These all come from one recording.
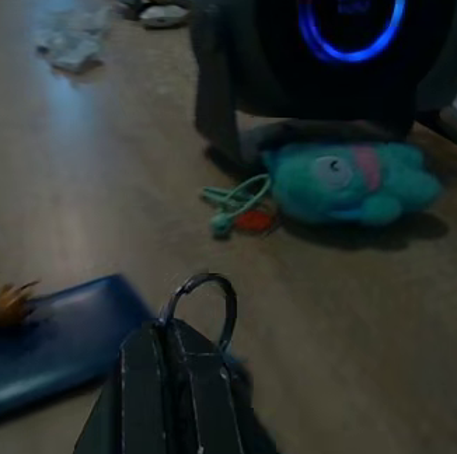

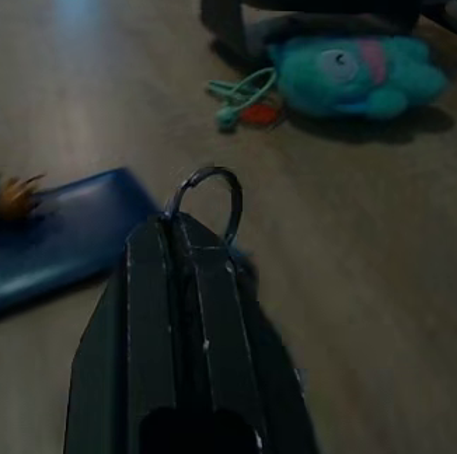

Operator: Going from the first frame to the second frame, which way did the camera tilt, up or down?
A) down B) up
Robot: A)
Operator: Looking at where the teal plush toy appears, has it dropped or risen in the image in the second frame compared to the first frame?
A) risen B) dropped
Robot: A)
